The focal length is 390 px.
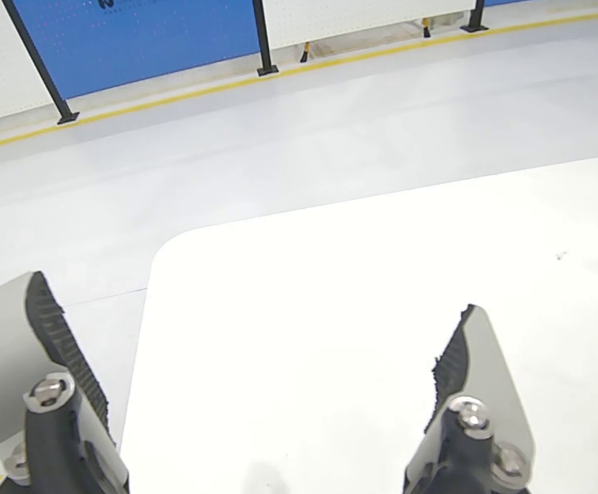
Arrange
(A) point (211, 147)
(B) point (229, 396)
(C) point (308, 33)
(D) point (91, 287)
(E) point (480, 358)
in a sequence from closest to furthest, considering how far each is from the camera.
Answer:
(E) point (480, 358), (B) point (229, 396), (D) point (91, 287), (A) point (211, 147), (C) point (308, 33)

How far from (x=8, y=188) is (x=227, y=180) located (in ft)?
4.226

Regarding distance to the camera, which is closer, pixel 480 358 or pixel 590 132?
pixel 480 358

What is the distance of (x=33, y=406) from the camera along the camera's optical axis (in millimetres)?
76

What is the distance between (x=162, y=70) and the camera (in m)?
2.605

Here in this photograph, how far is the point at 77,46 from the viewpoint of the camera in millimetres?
2378

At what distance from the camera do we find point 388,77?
8.052 feet

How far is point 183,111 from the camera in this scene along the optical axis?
2452 millimetres

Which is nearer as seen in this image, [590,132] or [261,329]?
[261,329]

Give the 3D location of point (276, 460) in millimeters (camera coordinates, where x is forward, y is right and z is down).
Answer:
(251, -14, 144)

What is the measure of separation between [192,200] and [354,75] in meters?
1.415

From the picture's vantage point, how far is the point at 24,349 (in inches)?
3.44

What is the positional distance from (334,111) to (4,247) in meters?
1.780

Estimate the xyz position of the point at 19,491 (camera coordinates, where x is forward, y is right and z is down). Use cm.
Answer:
(7.3, -6.2, 5.4)

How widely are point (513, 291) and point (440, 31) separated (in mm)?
3092

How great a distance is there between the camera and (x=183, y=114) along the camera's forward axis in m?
2.417

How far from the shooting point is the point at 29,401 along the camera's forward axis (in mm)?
78

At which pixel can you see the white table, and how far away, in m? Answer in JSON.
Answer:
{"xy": [313, 330], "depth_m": 0.330}
